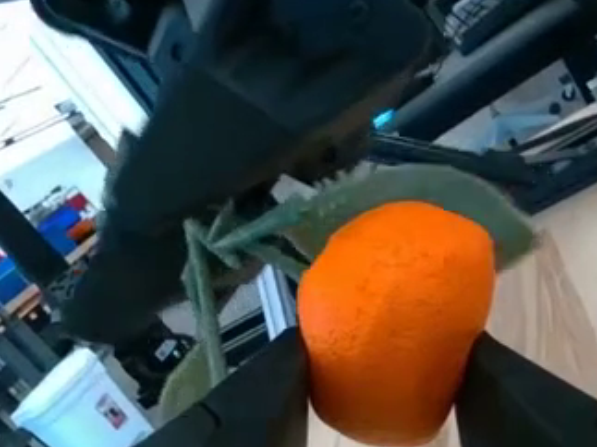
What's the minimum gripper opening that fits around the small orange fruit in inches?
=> 1.2 in
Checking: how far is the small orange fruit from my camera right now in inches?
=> 3.6 in
